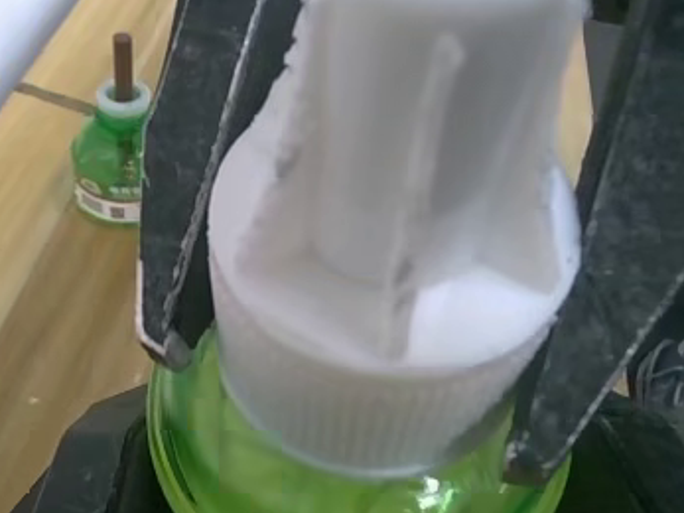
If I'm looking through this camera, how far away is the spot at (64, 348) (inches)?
The camera is 12 inches from the spot at (64, 348).
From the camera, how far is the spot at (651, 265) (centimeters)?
It's roughly 7 centimeters from the lens.
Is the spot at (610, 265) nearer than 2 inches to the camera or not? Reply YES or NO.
NO
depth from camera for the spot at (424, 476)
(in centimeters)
I'd say 6 centimeters.
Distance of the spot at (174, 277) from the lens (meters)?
That's 0.07 meters.
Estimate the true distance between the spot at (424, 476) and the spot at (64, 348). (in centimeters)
Approximately 27 centimeters.
